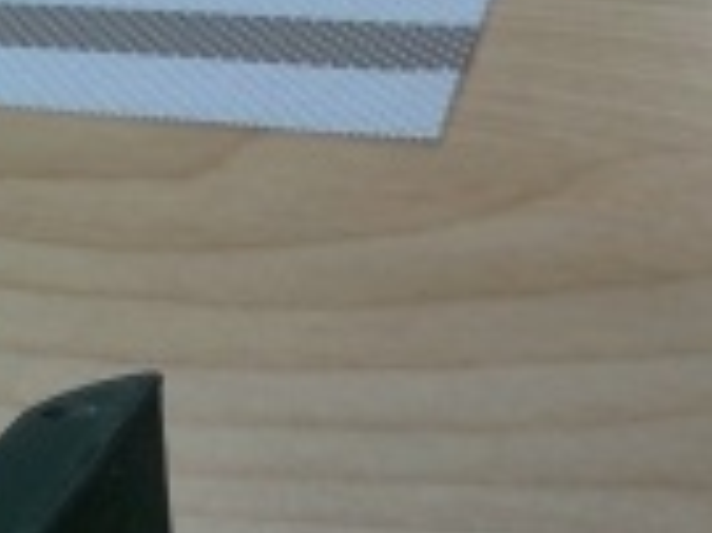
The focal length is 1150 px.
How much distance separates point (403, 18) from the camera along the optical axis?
7.66 inches

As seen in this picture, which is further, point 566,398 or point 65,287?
point 65,287

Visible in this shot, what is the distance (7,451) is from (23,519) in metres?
0.012

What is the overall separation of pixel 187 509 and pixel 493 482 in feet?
0.125

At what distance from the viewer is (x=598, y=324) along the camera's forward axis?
0.483 feet

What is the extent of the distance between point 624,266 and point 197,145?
0.072 meters

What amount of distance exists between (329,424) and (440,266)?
0.093ft

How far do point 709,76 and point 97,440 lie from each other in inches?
4.71

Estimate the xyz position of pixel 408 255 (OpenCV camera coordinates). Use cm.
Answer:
(0.8, -0.1, 16.1)

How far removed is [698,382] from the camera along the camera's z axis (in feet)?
0.455

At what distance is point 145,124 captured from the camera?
0.191m

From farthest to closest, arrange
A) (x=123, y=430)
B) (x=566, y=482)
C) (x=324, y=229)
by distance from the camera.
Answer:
(x=324, y=229) → (x=566, y=482) → (x=123, y=430)

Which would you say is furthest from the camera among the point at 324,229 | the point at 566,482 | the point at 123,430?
the point at 324,229

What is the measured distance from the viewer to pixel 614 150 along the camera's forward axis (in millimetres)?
167

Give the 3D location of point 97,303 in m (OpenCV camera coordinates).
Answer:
(-0.036, 0.006, 0.167)

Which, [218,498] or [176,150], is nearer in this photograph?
[218,498]

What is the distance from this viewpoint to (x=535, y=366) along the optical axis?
0.145 meters

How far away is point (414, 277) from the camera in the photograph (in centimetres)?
15.9

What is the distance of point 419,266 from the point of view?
16.0 centimetres

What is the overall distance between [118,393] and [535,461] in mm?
59

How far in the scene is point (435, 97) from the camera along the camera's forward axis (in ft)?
0.591

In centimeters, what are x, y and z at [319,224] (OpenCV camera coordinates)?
(-0.5, -0.6, 16.9)

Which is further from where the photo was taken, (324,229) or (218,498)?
(324,229)
